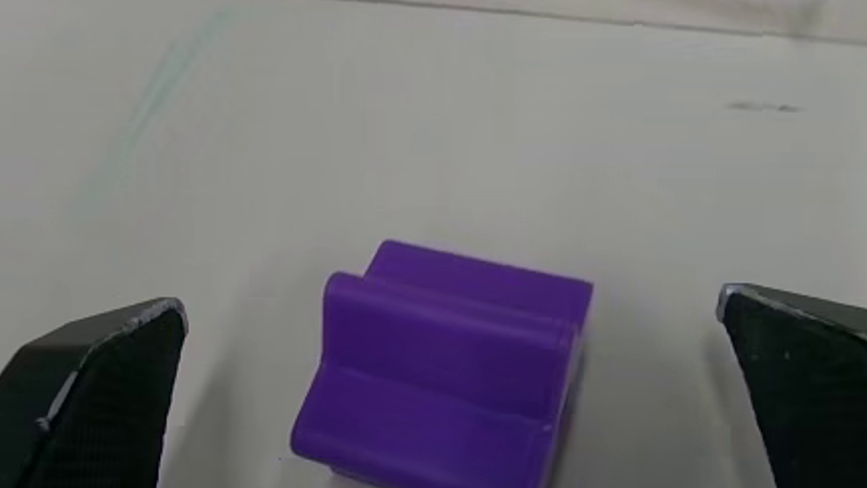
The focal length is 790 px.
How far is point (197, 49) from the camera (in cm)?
18.1
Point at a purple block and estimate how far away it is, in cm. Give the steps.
Location: (450, 350)
Opposite edges: (323, 353), (562, 408)
Size in pixels = √((562 - 323)² + (408 - 353)²) = 245 px
Physical size ≈ 3.0 cm
Depth = focal length · physical size / size in pixels = 790 · 3.0 / 245 = 9.7 cm
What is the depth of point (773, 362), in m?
0.087
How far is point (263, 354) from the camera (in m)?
0.119
